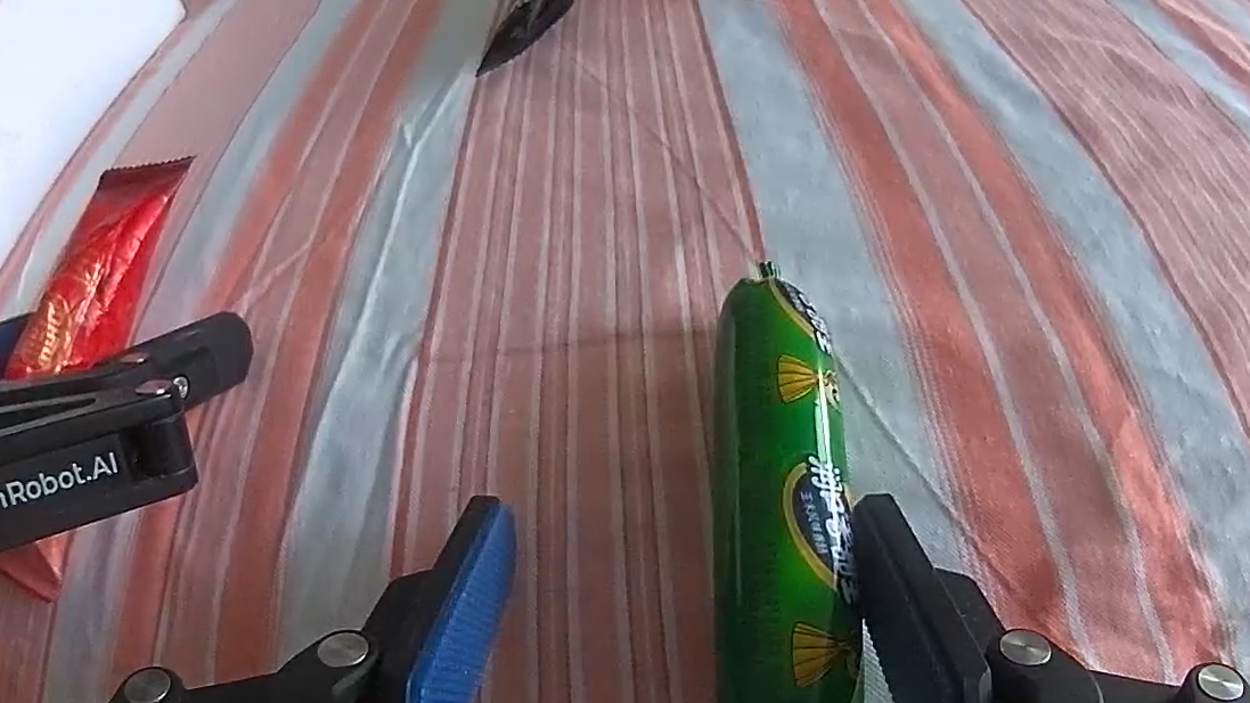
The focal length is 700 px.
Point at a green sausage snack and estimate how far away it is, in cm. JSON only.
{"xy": [787, 622], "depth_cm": 9.0}
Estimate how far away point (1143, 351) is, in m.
0.131
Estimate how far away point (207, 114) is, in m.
0.246
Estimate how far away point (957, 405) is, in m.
0.129
